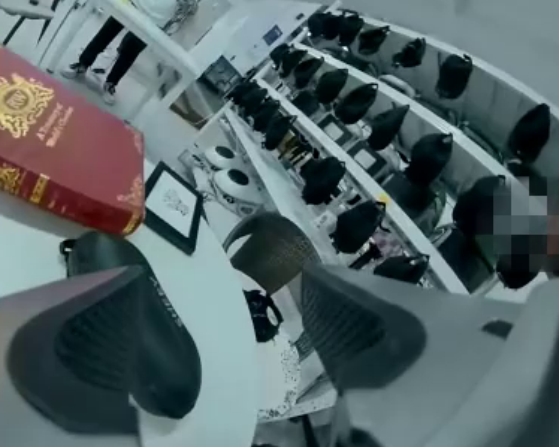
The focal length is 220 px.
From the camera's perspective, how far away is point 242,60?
3.96 m

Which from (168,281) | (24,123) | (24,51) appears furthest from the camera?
(24,51)

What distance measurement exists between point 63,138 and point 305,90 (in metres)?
1.66

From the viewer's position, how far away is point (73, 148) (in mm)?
163

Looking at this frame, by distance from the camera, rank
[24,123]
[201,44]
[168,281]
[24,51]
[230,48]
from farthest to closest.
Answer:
[230,48] → [201,44] → [24,51] → [168,281] → [24,123]

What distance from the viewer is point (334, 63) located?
122.2 cm

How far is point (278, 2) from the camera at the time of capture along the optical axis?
3289mm

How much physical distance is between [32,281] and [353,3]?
11.998 feet

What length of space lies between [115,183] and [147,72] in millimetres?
3585

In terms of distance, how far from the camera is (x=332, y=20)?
3.969 ft

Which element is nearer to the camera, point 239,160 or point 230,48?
point 239,160

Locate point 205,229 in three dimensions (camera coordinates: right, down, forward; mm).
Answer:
(-130, 14, 394)

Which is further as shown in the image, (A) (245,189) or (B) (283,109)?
(A) (245,189)

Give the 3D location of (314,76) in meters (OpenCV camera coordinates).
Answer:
(0.275, -0.939, 1.304)

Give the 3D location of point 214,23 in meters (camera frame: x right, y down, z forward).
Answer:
(-1.026, -3.602, 2.925)

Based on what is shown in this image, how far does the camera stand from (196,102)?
283.9 centimetres

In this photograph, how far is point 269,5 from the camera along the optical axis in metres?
3.25

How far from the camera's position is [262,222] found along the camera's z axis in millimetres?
790

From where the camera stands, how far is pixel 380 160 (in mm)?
1216

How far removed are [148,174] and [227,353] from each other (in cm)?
29.6

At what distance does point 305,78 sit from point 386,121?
25.54 inches

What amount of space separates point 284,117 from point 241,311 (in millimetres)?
1193

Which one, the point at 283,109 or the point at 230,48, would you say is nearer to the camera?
the point at 283,109
